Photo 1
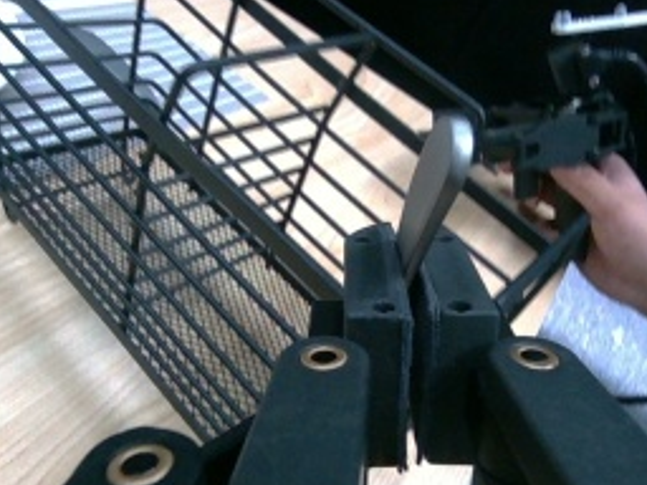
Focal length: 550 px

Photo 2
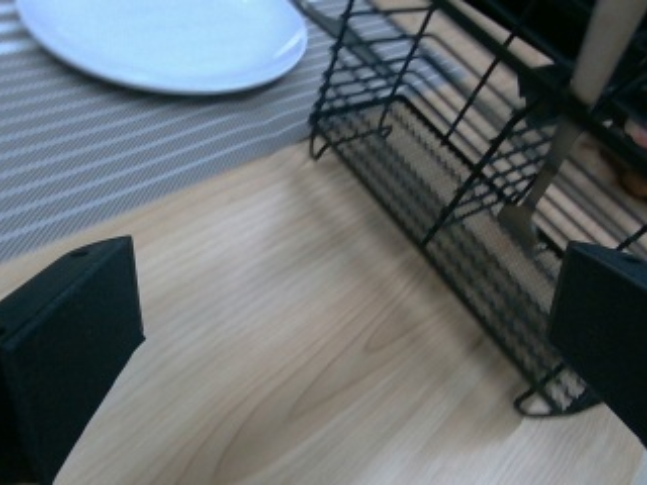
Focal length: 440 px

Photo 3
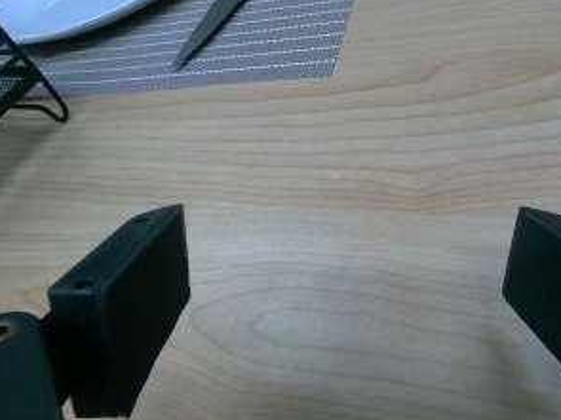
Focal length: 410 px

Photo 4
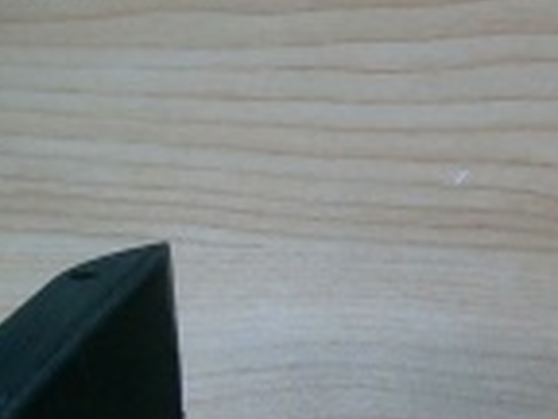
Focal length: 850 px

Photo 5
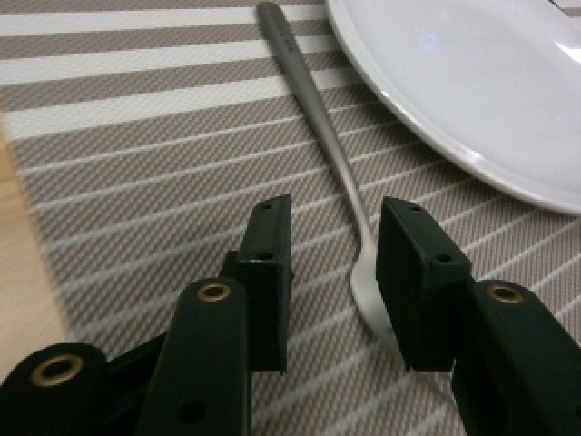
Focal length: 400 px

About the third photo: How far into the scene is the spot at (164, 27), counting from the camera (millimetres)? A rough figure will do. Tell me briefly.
Approximately 287 mm.
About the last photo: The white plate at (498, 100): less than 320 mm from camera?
Yes.
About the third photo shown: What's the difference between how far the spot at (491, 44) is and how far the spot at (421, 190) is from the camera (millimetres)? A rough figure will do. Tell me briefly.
37 mm more distance.
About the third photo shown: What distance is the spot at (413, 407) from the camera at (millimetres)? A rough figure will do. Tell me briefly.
Close to 102 mm.
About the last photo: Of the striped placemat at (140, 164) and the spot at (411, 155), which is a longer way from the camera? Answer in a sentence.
The spot at (411, 155) is more distant.
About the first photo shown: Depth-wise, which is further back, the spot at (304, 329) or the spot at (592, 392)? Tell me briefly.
Farther: the spot at (304, 329)
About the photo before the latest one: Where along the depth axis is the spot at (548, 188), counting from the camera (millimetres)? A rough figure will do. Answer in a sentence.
Its depth is about 142 mm.
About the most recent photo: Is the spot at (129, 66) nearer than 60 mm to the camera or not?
No.
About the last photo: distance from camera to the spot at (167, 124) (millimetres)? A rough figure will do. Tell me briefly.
140 mm, roughly.
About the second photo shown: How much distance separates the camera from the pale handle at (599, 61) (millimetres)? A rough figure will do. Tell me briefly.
Around 159 mm.
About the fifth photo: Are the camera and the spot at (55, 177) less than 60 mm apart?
No.
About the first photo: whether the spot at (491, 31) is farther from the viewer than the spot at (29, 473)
Yes.
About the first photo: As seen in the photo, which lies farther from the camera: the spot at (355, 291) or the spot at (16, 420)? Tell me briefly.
Probably the spot at (16, 420).
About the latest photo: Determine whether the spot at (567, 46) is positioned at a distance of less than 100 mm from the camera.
No.
